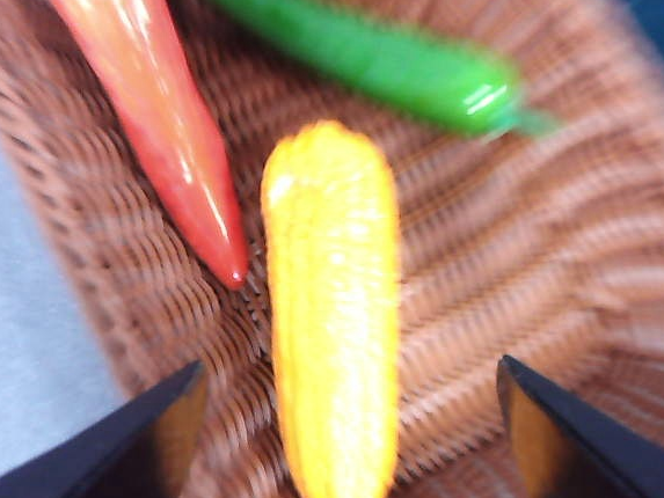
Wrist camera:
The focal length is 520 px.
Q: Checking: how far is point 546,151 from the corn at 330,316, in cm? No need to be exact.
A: 11 centimetres
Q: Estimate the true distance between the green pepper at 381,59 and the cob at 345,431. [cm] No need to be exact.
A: 14 centimetres
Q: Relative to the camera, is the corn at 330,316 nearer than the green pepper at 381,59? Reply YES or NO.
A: YES
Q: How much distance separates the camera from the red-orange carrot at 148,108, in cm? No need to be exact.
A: 19 centimetres
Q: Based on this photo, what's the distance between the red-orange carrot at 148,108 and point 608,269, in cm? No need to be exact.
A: 19 centimetres
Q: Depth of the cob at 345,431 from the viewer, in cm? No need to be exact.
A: 17 centimetres
